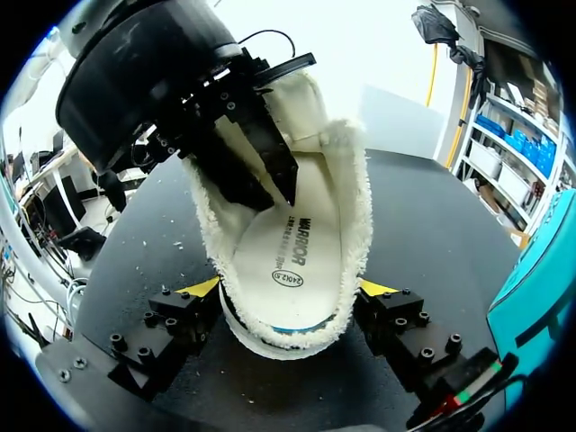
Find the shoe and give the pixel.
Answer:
(350,207)

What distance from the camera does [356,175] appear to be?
0.315 feet

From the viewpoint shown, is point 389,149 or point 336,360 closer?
point 336,360

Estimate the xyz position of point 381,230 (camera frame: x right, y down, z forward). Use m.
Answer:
(0.094, 0.017, 0.177)

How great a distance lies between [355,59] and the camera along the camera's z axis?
108.4 cm

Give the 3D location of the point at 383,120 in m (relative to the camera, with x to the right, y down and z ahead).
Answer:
(0.207, -0.205, 0.337)

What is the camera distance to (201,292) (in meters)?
0.082

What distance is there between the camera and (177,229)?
15.9 cm

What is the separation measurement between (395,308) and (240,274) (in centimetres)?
8.1

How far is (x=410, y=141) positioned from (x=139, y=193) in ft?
1.853

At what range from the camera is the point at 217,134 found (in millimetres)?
104

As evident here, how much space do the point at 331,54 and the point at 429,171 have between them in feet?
4.468

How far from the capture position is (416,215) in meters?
0.202

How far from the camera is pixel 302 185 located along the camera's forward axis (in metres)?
0.157

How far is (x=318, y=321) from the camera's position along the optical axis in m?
0.077

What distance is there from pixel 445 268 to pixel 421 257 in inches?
1.28

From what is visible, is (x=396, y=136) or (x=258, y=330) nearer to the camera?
(x=258, y=330)

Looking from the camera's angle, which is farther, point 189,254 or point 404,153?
point 404,153
